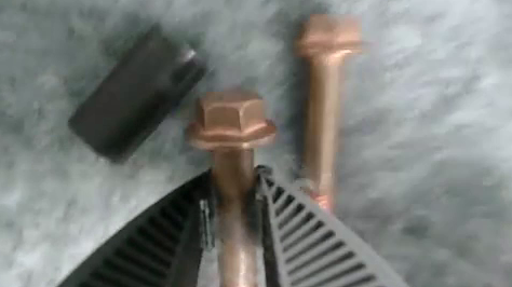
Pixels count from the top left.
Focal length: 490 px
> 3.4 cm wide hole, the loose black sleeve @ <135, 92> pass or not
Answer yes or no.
yes
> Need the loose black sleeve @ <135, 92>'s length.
3.3 cm
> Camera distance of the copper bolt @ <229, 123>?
11.4 cm
